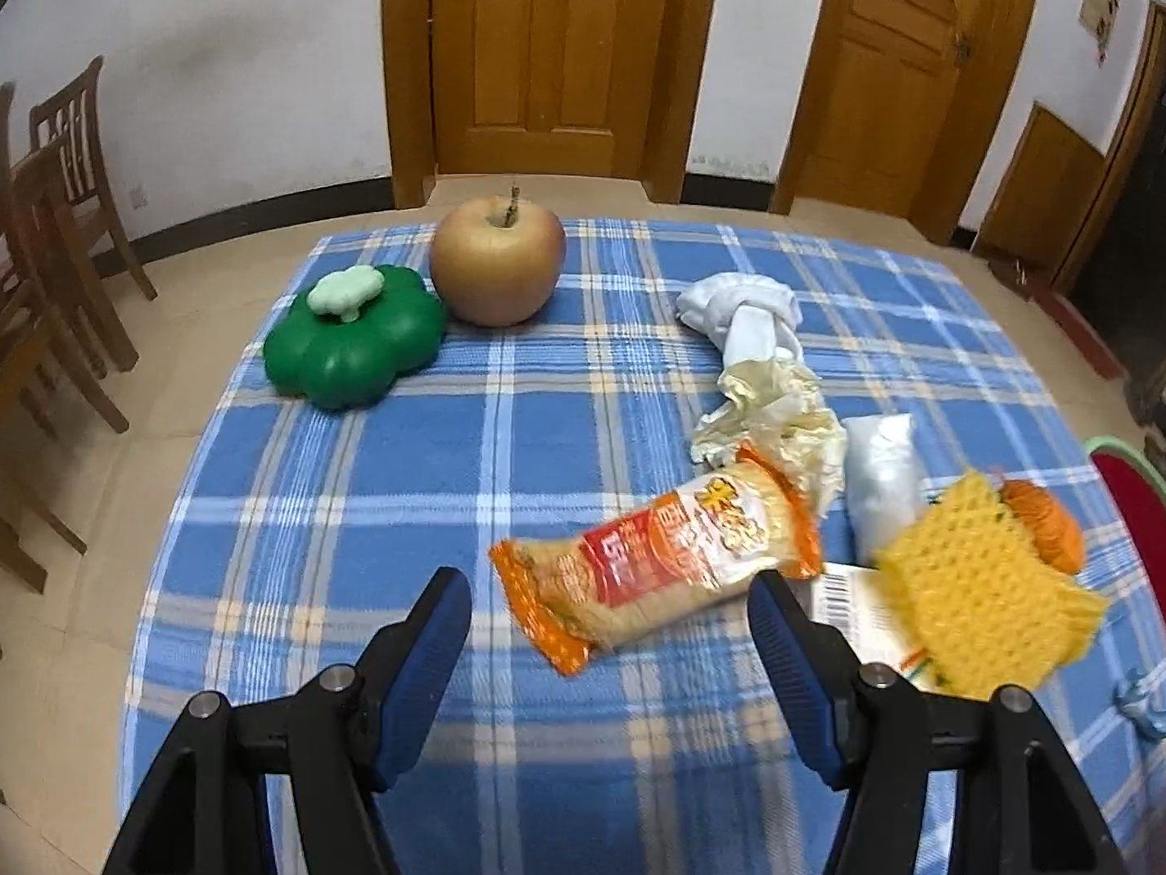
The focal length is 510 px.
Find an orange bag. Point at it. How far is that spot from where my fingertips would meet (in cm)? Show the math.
Where the fingertips would meet: pixel (614, 577), depth ≈ 13.1 cm
Orange bag: pixel (590, 593), depth ≈ 14.7 cm
Forward = object depth - fingertip depth = 14.7 - 13.1 = 1.6 cm
Right of the fingertips ≈ -0.7 cm
Down from the fingertips ≈ 1.0 cm
Total distance = sqrt(forward^2 + right^2 + down^2) = sqrt(1.6^2 + (-0.7)^2 + 1.0^2) = 2.0 cm
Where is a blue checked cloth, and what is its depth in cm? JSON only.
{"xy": [636, 812], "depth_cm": 12.0}
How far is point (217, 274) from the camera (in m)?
1.218
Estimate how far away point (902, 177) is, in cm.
178.0
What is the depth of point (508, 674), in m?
0.145
